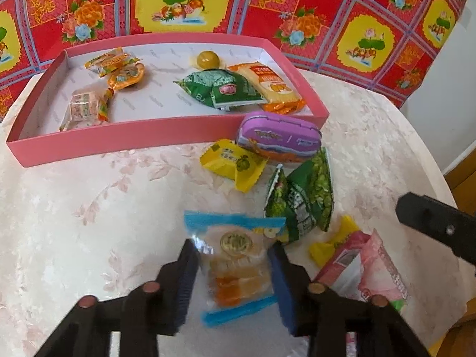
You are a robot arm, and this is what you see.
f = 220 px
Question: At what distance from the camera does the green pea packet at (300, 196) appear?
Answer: 12.3 centimeters

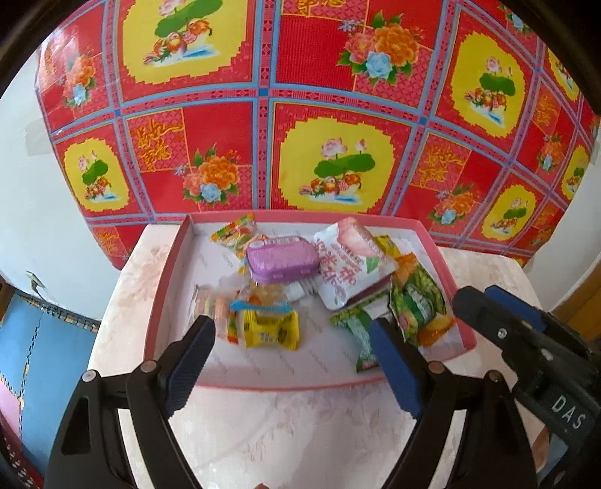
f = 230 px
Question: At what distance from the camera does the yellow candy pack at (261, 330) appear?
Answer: 16.5 centimeters

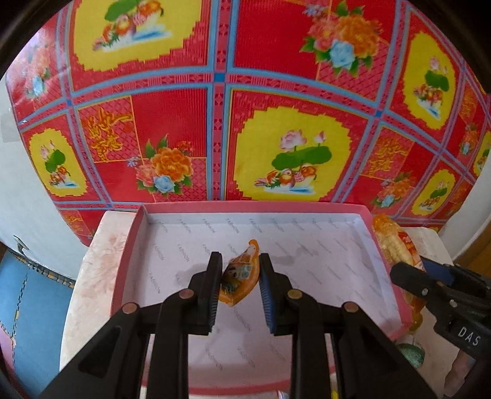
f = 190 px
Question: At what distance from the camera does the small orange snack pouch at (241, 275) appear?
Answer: 10.7 centimeters

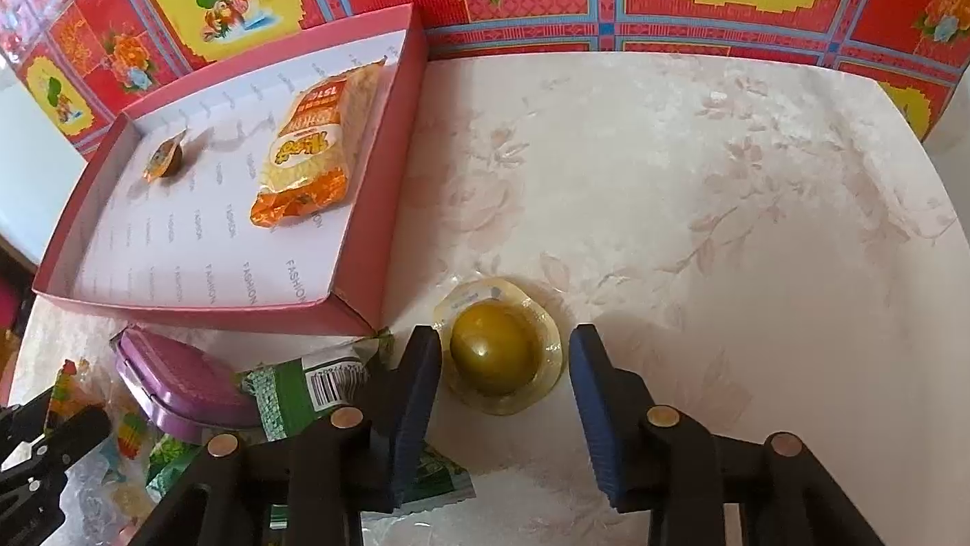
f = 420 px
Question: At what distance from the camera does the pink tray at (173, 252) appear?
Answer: 17.5 centimeters

